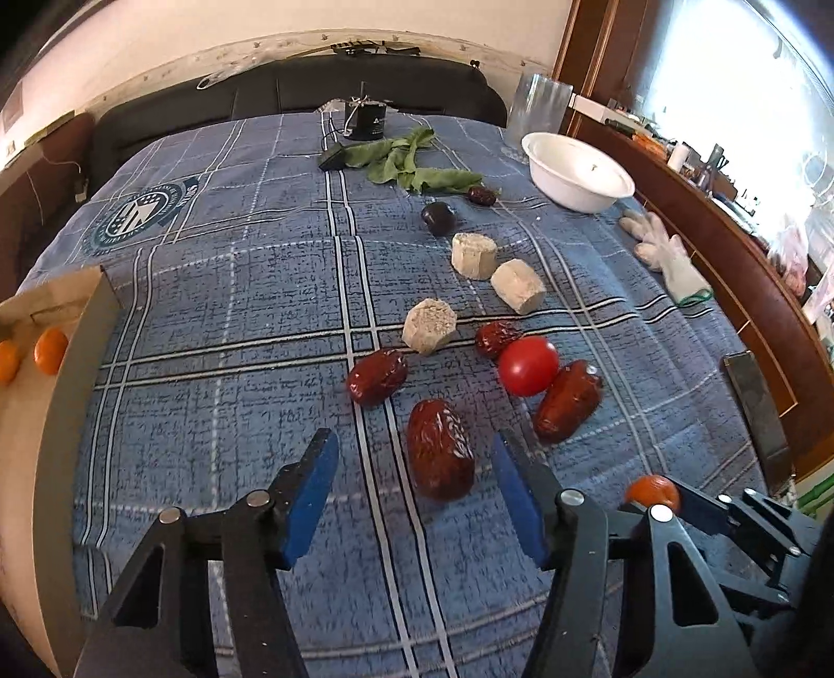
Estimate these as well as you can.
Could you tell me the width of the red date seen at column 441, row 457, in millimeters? Probably around 24 millimeters.
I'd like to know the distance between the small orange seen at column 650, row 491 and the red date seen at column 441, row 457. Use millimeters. I get 109 millimeters.
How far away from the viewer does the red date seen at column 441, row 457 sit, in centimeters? Close to 12 centimeters.
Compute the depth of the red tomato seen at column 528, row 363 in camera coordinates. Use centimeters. It's 15 centimeters away.
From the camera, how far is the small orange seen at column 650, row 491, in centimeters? It's roughly 11 centimeters from the lens.
